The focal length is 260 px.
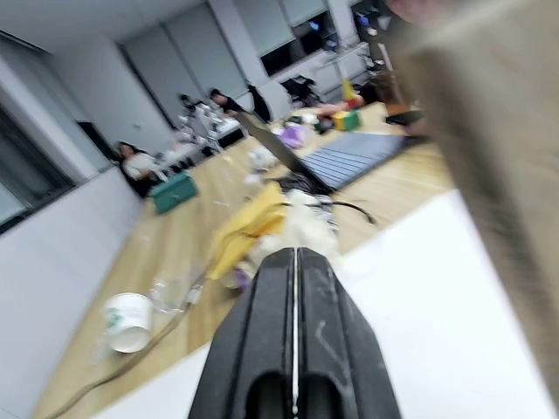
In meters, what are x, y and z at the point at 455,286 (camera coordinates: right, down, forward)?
(0.170, 0.059, 0.268)

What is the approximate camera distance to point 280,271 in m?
0.077

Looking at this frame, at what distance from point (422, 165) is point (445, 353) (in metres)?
0.351

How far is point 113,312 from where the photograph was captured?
0.442 m

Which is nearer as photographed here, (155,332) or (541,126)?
(541,126)

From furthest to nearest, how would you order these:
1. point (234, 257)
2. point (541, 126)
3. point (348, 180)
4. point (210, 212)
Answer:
point (210, 212)
point (348, 180)
point (234, 257)
point (541, 126)

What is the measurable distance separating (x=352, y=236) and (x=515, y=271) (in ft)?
1.107

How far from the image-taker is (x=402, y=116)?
0.669m

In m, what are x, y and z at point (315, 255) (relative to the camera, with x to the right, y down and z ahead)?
(0.009, 0.009, 0.084)

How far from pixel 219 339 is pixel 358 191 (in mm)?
474

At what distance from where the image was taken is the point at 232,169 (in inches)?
41.22

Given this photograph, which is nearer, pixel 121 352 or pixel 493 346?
pixel 493 346

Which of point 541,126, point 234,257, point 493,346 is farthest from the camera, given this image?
point 234,257

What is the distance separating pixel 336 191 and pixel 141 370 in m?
0.444

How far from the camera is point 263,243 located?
0.353 metres

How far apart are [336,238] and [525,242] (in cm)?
35.3

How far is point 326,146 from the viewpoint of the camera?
0.781 m

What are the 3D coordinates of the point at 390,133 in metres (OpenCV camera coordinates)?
(0.256, -0.235, 0.653)

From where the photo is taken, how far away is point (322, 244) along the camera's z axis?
1.092 ft

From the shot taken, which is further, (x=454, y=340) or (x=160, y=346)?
(x=160, y=346)

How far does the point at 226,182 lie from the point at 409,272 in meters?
0.766

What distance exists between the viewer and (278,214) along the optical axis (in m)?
0.363

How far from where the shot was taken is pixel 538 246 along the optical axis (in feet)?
0.202
